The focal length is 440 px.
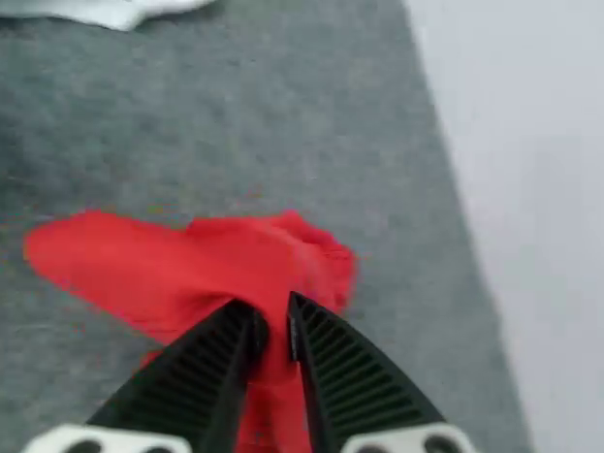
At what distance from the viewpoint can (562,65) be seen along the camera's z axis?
1.091ft

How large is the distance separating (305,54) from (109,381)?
0.28 m

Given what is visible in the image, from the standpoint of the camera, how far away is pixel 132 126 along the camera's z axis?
0.29 metres

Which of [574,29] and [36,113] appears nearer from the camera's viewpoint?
[36,113]

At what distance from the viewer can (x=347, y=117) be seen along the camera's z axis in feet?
1.25

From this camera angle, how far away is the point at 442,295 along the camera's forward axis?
434 millimetres

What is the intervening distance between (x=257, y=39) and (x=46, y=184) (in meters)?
0.18

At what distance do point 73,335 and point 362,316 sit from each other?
0.736ft

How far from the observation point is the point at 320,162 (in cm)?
36.7

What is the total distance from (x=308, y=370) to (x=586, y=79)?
0.34 m

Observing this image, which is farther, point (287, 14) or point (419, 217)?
point (419, 217)

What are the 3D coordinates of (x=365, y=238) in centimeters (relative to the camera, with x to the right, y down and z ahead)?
(5.7, 1.0, 38.9)

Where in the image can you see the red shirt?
(206, 263)

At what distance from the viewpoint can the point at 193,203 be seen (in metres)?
0.32

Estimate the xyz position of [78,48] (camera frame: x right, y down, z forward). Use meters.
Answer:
(-0.141, -0.112, 0.280)

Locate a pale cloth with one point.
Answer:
(118, 7)

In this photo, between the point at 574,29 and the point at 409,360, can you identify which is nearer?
the point at 574,29

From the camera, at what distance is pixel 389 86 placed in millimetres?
403

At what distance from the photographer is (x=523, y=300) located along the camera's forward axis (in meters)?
0.44
